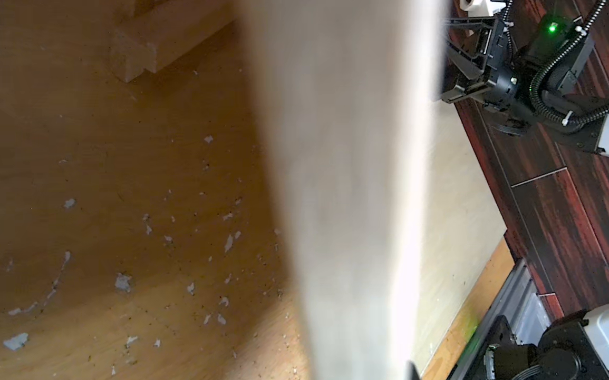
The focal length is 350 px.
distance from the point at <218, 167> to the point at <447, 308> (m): 0.341
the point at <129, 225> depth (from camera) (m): 0.248
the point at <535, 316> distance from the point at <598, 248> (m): 0.170
